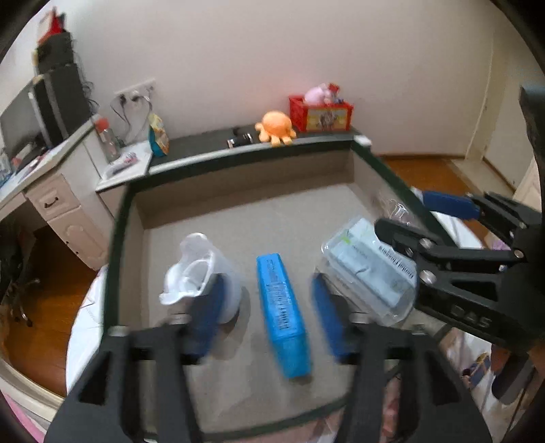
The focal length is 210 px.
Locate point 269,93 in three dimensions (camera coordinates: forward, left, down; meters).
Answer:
(1.037, -0.014, -0.746)

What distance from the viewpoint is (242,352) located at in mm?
136

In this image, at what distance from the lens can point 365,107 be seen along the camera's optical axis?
1.216m

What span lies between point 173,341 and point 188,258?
80 mm

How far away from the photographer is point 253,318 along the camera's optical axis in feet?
0.508

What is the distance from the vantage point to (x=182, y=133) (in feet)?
3.525

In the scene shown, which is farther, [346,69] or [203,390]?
[346,69]

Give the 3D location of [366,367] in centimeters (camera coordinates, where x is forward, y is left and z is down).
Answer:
(5.0, -3.2, 4.6)

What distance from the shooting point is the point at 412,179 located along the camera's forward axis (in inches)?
57.55

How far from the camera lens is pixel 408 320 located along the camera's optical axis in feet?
0.464

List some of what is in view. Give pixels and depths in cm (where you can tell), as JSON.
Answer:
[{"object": "beige fabric bin", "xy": [238, 218], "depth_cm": 22.5}, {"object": "desk", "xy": [51, 191]}, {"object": "white plastic cup", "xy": [201, 273], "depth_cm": 12.9}, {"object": "blue flat case", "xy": [282, 314], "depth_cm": 14.2}]

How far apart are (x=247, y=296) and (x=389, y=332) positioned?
0.400ft

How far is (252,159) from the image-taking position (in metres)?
0.222

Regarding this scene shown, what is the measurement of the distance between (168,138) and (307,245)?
1.184 m

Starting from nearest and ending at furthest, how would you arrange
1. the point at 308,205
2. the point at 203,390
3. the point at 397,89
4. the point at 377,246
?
the point at 203,390
the point at 377,246
the point at 308,205
the point at 397,89

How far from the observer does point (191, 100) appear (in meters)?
0.949

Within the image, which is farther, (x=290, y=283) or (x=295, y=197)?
(x=295, y=197)

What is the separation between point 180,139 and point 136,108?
333 mm
